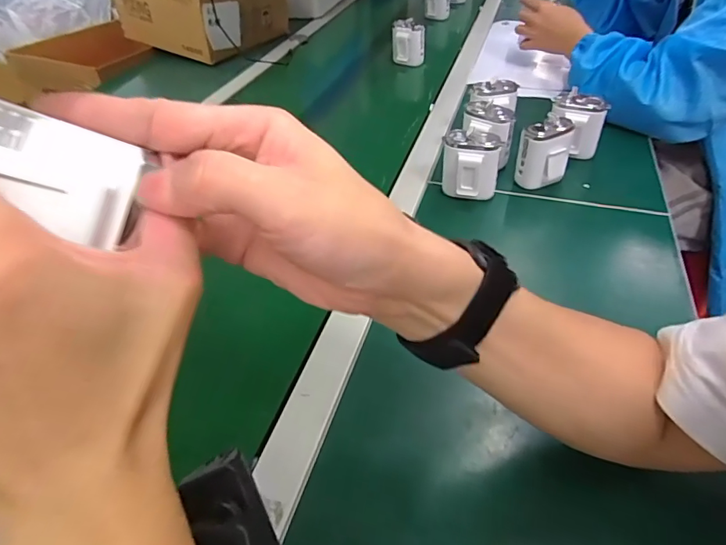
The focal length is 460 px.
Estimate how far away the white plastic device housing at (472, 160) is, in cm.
59.7
